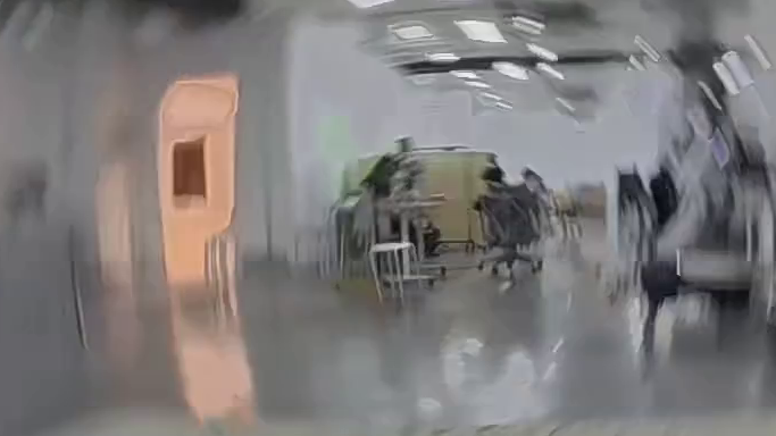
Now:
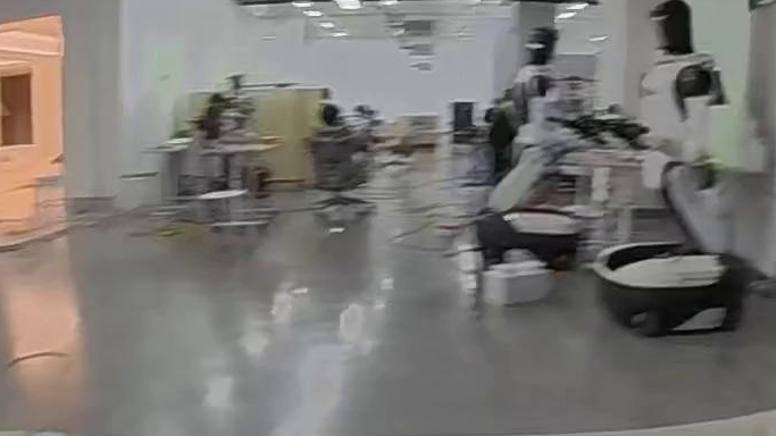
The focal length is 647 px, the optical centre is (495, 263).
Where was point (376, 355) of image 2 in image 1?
[546, 392]
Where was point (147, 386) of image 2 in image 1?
[308, 421]
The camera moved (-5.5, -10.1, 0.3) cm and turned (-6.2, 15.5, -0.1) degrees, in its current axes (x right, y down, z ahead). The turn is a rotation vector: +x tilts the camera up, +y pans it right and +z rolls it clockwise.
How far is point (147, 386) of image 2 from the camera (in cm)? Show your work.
Same point in image 1: (308, 421)
Lens distortion: too large to triangulate
Estimated depth ≈ 231.8 cm
